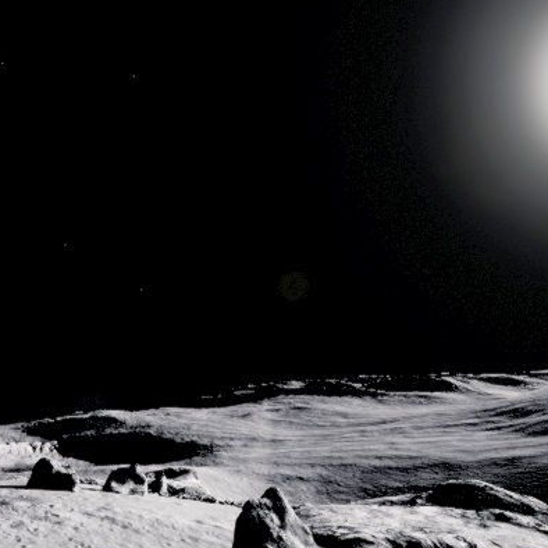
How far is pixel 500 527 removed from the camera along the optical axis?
84.3ft

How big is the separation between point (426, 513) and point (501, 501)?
638 centimetres

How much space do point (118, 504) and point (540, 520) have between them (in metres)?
25.5

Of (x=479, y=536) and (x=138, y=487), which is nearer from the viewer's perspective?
(x=479, y=536)

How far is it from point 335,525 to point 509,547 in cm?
831

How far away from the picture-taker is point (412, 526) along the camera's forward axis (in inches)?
936

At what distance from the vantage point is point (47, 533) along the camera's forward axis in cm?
1320

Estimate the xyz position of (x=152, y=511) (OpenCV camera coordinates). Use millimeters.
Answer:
(-6198, 12235, 20367)

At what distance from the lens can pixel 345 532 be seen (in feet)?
61.1

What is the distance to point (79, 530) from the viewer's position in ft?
46.1

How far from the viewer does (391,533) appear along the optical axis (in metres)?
19.2

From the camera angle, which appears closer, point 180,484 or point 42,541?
point 42,541

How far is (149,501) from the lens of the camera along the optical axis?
24.9 meters

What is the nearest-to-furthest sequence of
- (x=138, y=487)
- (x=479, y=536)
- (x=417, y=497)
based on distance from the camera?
(x=479, y=536) < (x=138, y=487) < (x=417, y=497)

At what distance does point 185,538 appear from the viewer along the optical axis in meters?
15.1

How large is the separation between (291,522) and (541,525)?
2199 cm

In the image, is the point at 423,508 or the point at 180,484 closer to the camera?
the point at 423,508

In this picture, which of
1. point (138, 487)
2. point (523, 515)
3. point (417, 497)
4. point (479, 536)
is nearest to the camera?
point (479, 536)

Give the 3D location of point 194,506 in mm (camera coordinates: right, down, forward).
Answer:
(-4969, 14639, 25184)

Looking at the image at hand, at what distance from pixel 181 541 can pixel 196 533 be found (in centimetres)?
191

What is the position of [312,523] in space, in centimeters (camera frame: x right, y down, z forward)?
(203, 1386, 2301)

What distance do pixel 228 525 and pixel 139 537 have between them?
6.32 metres

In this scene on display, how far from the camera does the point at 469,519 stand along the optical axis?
26.7 metres
